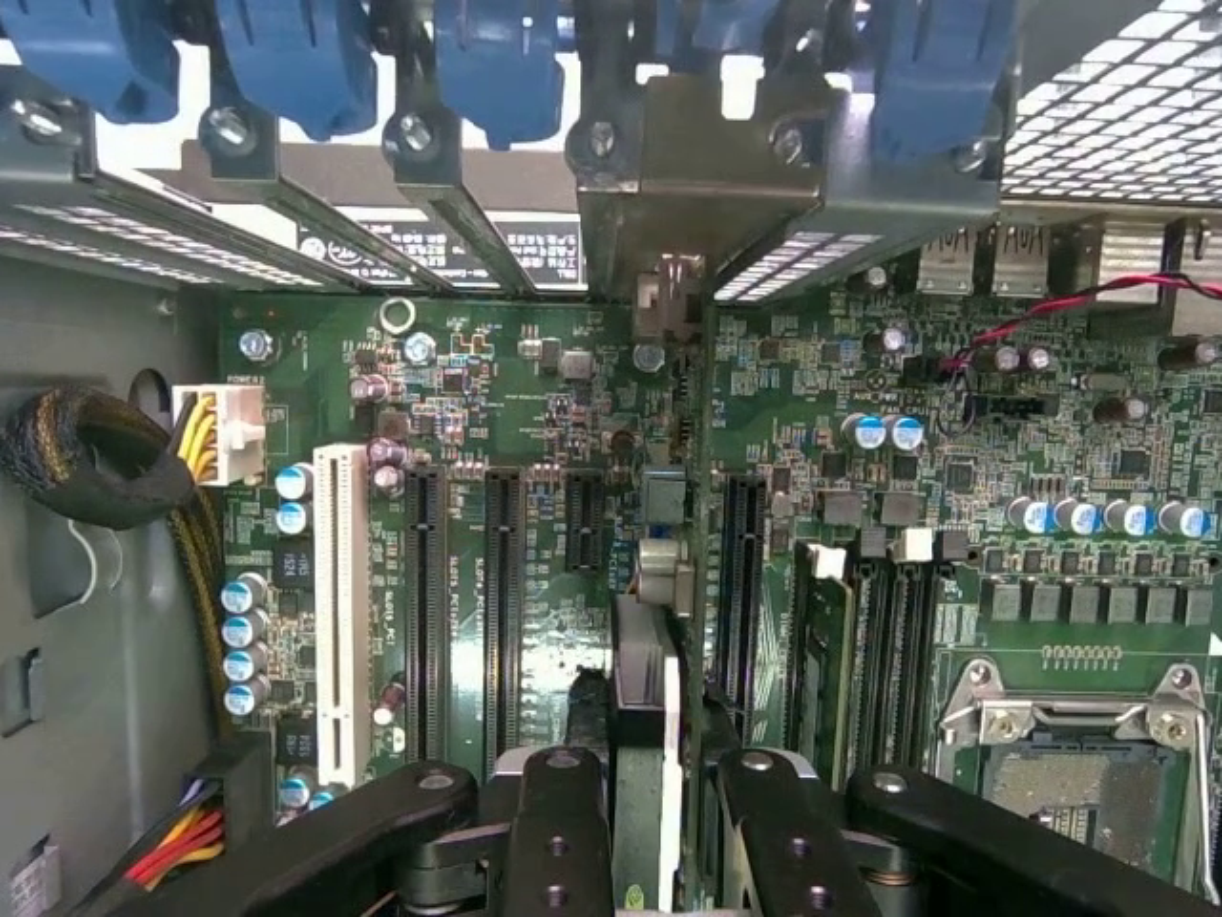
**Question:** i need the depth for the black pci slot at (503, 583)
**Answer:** Close to 7.8 in.

